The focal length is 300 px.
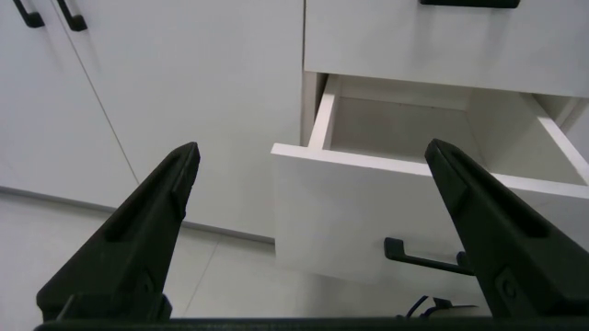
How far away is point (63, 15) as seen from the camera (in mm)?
467

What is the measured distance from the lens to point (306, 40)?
41.2 centimetres

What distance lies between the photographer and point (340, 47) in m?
0.41

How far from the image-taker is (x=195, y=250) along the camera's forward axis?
78.4 centimetres

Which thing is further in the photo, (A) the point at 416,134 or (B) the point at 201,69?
(A) the point at 416,134

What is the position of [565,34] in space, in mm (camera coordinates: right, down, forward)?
(318, -158, 350)

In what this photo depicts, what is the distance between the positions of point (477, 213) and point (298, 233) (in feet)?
0.96

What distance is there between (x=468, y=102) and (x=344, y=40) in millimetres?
407

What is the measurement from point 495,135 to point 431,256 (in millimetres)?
309

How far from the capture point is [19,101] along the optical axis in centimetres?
60.7

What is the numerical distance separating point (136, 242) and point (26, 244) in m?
1.05

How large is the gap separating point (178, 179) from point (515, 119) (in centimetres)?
54.5

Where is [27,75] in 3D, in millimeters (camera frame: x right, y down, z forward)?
(-492, -175, 560)

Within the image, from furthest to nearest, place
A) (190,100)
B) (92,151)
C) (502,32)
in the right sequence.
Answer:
(92,151)
(190,100)
(502,32)

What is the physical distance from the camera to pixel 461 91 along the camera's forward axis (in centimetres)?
65.1

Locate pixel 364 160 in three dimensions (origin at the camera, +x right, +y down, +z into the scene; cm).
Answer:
(7.1, -0.9, 29.7)

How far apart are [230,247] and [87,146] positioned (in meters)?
0.40

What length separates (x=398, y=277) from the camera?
1.314 ft

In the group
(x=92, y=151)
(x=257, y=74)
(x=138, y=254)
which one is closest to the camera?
(x=138, y=254)

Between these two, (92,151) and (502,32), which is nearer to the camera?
(502,32)

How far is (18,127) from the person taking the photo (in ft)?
2.17

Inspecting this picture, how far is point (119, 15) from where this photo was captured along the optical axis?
1.462 feet

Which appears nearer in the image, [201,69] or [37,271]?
[201,69]
